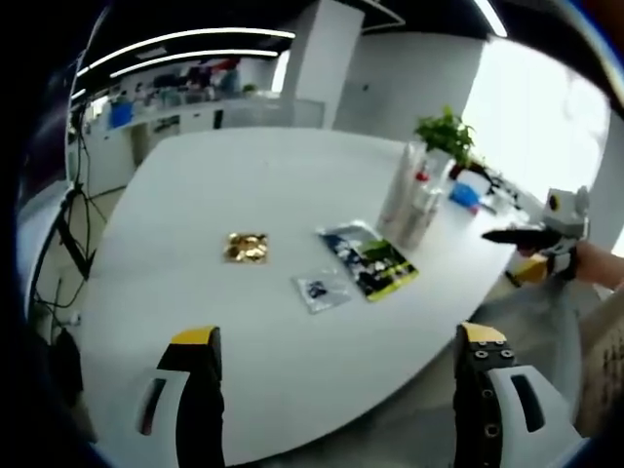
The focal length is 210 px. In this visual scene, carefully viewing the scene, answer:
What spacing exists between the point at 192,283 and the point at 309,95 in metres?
2.80

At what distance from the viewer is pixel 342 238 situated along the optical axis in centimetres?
35.8

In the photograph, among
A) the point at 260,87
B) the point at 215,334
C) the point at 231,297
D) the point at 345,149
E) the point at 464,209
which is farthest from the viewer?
the point at 260,87

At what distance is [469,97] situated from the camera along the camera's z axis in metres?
1.56

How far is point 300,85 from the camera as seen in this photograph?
206.7 centimetres

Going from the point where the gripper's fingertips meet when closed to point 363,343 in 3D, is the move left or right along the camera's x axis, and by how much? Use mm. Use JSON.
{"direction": "right", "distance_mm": 40}

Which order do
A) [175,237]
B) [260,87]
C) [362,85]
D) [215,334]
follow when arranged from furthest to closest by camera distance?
[260,87]
[362,85]
[175,237]
[215,334]

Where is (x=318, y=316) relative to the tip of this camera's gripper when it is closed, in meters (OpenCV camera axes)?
(-0.013, 0.042, 0.115)

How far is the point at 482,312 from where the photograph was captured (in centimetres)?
29.1

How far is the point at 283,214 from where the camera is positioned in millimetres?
382

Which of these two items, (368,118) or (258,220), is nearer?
(258,220)

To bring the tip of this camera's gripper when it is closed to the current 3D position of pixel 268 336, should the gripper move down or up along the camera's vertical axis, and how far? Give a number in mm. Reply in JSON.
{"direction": "down", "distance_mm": 57}

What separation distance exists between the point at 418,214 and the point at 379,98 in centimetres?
299.9

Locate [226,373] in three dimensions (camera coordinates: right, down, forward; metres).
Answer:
(-0.107, 0.136, 0.158)

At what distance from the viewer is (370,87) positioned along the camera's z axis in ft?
8.20

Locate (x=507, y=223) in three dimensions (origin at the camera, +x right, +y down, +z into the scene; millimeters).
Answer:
(856, -78, 735)

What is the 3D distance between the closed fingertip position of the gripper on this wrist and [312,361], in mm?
107

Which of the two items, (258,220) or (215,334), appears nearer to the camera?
(215,334)

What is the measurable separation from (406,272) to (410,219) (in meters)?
0.09

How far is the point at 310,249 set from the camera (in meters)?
0.33

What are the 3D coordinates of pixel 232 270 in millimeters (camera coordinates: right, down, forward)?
(-136, 42, 259)

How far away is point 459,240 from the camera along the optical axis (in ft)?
1.53

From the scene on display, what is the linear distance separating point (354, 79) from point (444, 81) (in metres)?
1.53

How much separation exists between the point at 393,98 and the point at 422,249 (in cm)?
286.3

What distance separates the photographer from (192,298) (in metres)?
0.21

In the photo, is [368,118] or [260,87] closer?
[368,118]

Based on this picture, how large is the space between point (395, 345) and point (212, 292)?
239mm
